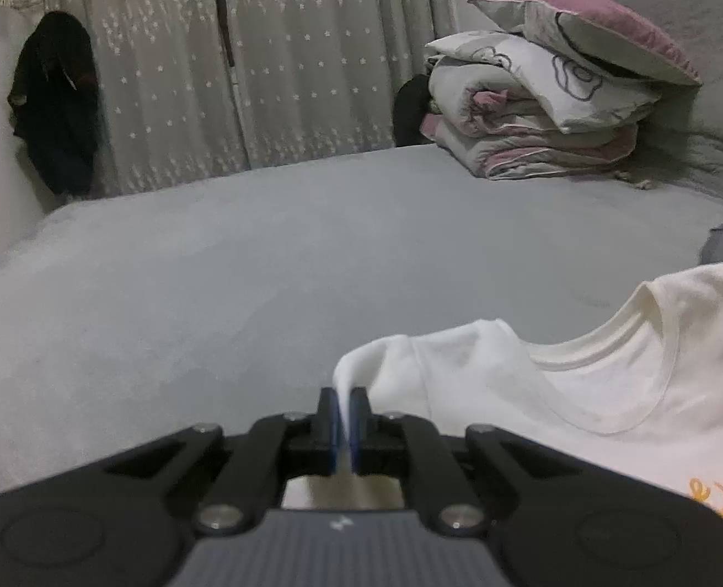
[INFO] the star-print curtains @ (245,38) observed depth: 1.92 meters.
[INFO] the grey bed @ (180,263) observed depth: 0.62 meters.
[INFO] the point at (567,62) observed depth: 0.76 meters.
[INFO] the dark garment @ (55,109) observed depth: 1.58 meters.
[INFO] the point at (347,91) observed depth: 2.16 meters.
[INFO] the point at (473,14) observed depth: 1.86 meters.
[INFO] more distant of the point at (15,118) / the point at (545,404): The point at (15,118).
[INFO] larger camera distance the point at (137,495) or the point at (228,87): The point at (228,87).
